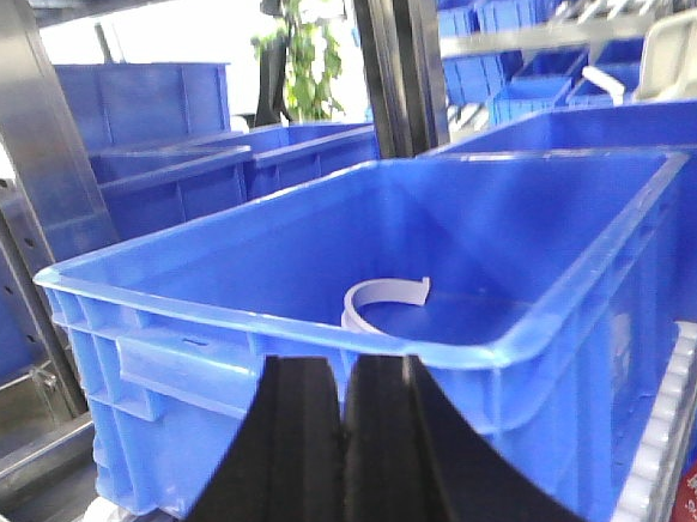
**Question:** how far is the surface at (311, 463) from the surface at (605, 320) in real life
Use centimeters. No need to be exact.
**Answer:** 27

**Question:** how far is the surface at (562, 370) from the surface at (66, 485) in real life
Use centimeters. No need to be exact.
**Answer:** 43

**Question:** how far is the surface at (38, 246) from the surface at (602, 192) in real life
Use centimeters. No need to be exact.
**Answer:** 49

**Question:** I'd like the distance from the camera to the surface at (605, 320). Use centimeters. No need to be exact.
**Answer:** 32

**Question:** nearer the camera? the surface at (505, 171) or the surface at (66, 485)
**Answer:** surface at (66, 485)

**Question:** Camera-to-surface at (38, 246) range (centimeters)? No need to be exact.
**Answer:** 46

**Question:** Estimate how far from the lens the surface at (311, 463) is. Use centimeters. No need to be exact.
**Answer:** 9

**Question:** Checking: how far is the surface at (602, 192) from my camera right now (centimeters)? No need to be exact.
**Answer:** 56

